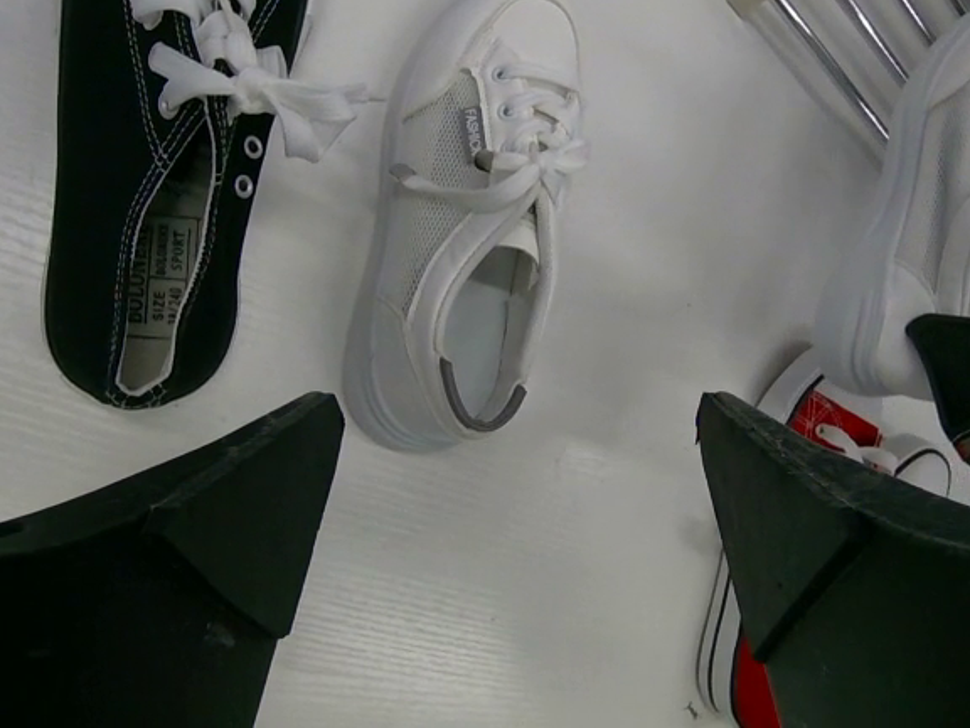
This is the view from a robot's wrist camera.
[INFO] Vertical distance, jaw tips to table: 175 millimeters
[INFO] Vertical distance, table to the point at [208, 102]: 82 millimeters
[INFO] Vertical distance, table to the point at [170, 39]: 70 millimeters
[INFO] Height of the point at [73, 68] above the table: 34 millimeters
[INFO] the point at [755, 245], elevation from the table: 0 millimeters
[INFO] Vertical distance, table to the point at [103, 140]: 44 millimeters
